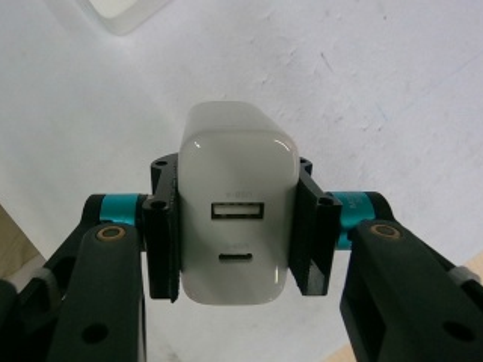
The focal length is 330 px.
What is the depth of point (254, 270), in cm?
9.8
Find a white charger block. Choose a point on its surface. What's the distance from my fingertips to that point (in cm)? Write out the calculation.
Where the fingertips would meet: pixel (221, 199), depth: about 11.2 cm
White charger block: pixel (239, 163), depth: about 8.8 cm
Ahead = object depth - fingertip depth = 8.8 - 11.2 = -2.4 cm
Right of the fingertips: about 0.3 cm
Down from the fingertips: about -1.1 cm
Total distance = sqrt(ahead^2 + right^2 + down^2) = sqrt((-2.4)^2 + 0.3^2 + (-1.1)^2) = 2.7 cm
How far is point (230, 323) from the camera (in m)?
0.24
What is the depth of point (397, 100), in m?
0.23
